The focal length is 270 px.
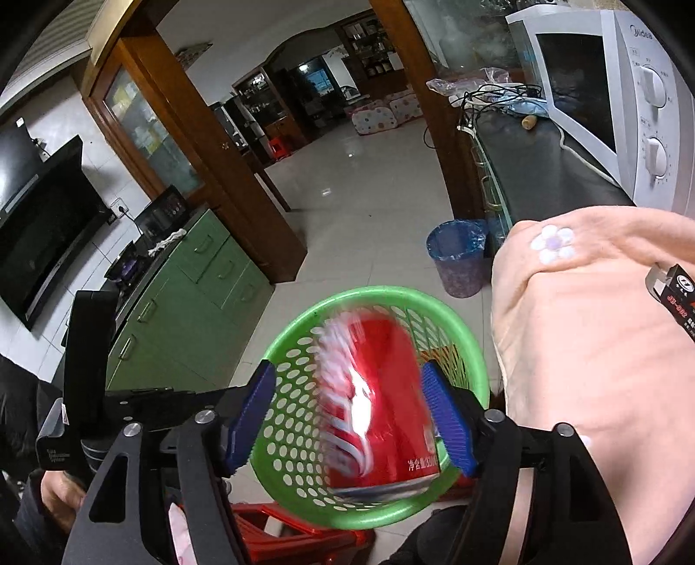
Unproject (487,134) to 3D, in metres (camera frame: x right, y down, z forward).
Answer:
(0.294, -0.340, 0.430)

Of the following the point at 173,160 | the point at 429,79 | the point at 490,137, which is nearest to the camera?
the point at 490,137

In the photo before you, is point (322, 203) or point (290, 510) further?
point (322, 203)

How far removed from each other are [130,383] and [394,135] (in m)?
3.652

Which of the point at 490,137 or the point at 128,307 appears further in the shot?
the point at 128,307

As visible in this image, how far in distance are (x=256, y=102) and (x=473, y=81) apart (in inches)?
198.17

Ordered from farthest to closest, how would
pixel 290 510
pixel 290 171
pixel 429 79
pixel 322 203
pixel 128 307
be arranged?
pixel 290 171
pixel 322 203
pixel 128 307
pixel 429 79
pixel 290 510

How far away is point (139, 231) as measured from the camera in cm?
122.9

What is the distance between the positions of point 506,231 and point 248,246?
4.817 feet

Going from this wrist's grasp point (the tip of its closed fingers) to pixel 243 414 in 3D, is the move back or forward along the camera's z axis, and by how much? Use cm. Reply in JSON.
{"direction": "back", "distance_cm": 5.2}

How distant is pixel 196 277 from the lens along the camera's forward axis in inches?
48.83

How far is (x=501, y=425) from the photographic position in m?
0.064

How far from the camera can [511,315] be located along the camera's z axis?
22.7cm

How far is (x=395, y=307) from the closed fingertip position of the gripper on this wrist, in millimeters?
200

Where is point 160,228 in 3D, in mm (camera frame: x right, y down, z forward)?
(-995, -358, 1144)

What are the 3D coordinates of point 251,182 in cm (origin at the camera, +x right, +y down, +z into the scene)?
(-56.9, -67.4, 141.6)

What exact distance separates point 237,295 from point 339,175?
1.883 metres

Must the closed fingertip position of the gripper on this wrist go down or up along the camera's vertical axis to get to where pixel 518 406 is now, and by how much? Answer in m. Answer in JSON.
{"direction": "down", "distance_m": 0.056}

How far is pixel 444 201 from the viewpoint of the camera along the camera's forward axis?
161.9 cm

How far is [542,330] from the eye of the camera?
16.9 centimetres

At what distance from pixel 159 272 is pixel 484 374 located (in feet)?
4.389

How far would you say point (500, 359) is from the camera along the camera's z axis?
0.243 metres

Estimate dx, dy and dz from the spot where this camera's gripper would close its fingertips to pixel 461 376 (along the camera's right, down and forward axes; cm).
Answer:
(11.2, 4.3, 11.0)

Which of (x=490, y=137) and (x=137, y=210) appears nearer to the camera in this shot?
(x=490, y=137)

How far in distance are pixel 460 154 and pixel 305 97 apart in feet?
16.083

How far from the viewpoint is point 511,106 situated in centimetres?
40.6

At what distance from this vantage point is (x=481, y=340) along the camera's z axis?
93.8cm
